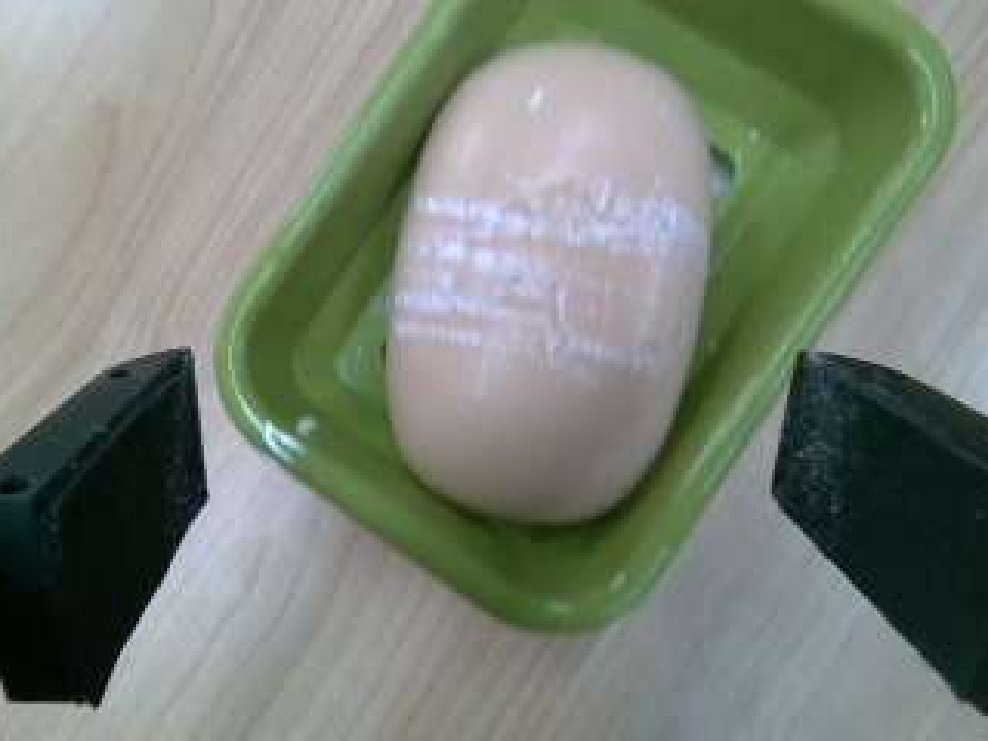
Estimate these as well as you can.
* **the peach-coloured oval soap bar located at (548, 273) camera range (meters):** 0.117
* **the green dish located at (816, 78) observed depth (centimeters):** 13.5
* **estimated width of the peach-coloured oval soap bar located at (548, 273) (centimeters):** 5.5
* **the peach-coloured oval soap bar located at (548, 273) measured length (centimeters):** 8.9
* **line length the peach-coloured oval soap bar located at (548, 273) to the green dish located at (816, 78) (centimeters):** 7.5
